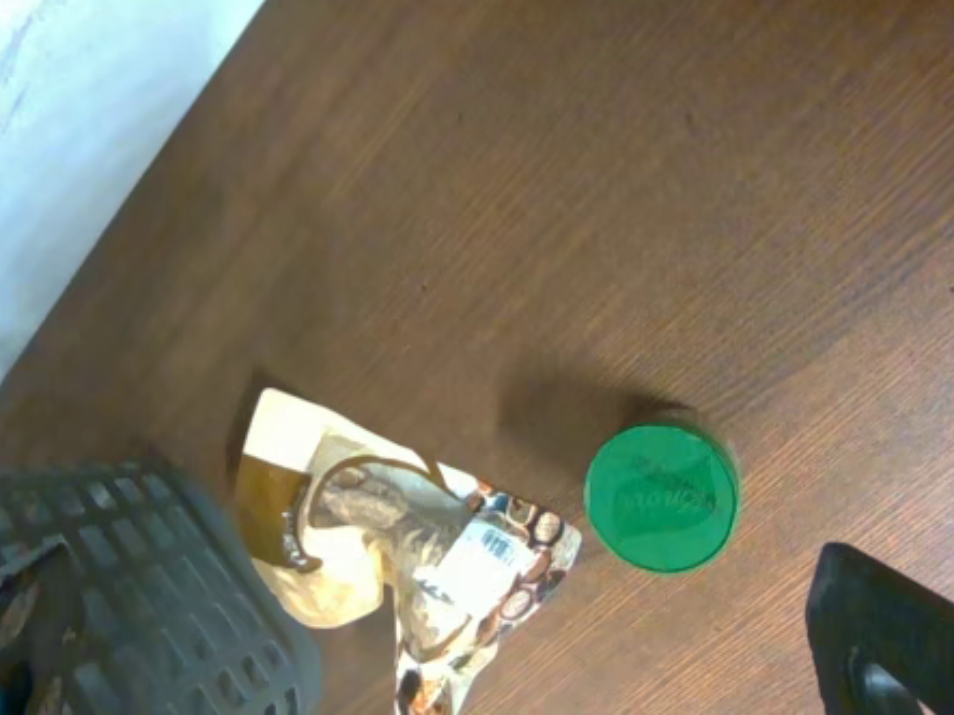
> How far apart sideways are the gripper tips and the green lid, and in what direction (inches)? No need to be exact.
right 4 in
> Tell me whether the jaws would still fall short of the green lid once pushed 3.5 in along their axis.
yes
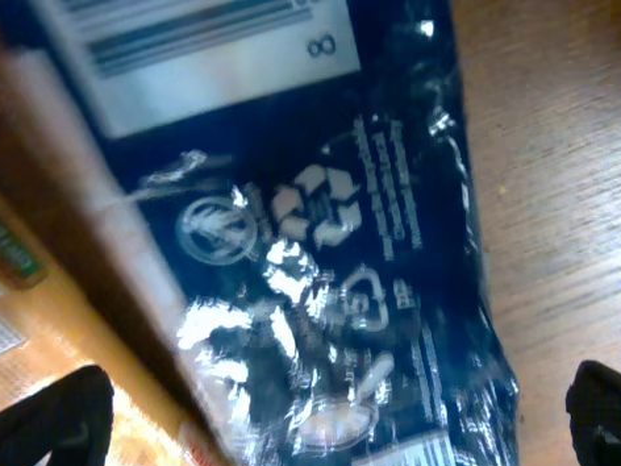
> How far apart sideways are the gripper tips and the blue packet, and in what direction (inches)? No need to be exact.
left 1 in
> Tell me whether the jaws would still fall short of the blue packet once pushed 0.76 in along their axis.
yes
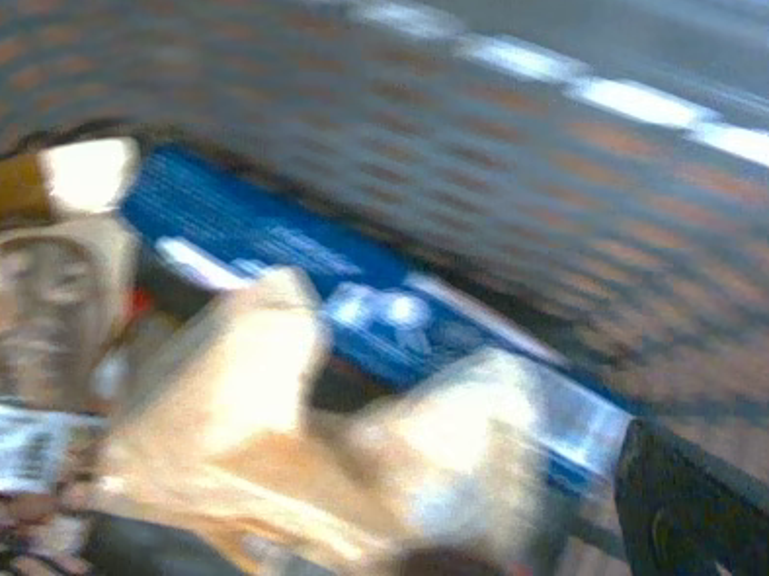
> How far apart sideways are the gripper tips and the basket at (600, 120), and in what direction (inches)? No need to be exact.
right 4 in
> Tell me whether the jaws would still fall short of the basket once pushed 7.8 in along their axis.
no
